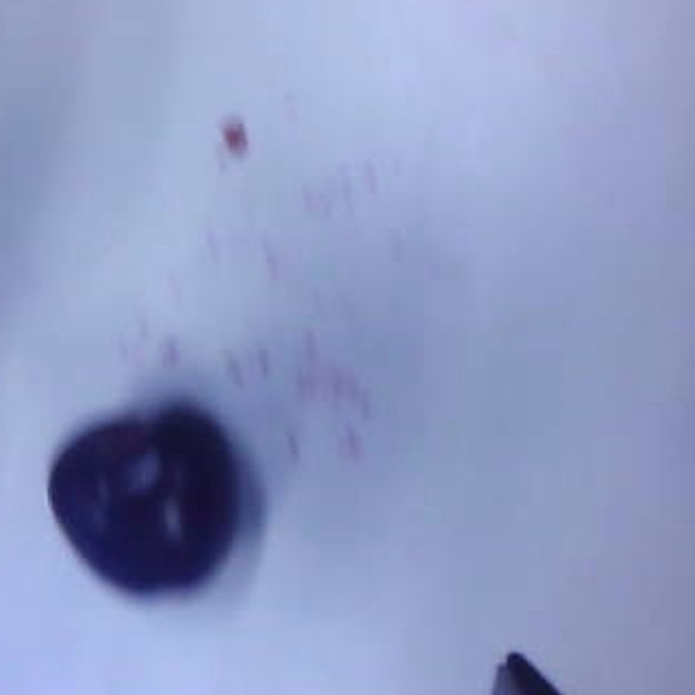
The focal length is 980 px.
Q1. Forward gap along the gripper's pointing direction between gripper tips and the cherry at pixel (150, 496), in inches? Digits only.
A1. 1.7

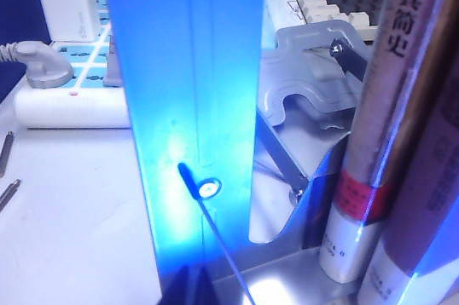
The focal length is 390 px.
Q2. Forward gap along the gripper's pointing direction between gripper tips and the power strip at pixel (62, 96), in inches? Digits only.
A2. 8.3

